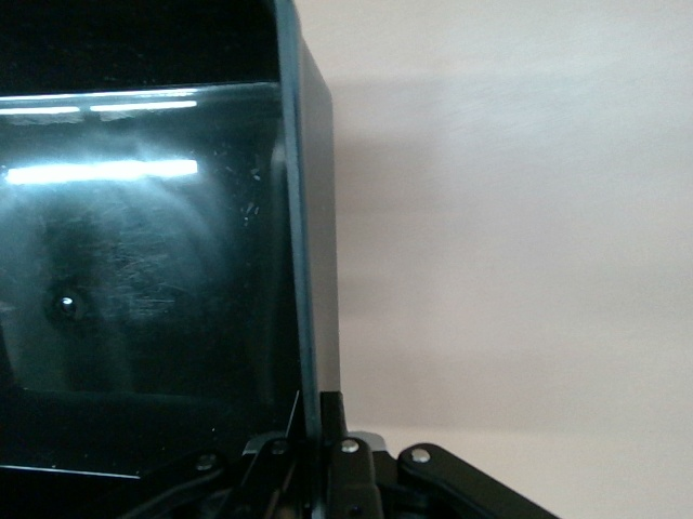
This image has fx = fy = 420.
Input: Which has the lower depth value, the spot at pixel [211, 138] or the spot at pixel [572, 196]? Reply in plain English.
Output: The spot at pixel [211, 138], it seems.
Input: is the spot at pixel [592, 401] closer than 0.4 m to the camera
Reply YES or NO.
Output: YES
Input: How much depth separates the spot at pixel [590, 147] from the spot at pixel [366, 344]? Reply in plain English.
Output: The spot at pixel [366, 344] is 0.059 m farther back.
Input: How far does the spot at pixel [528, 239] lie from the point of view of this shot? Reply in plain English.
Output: Somewhere near 0.283 m.
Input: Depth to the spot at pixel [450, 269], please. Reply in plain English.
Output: Maybe 0.295 m.
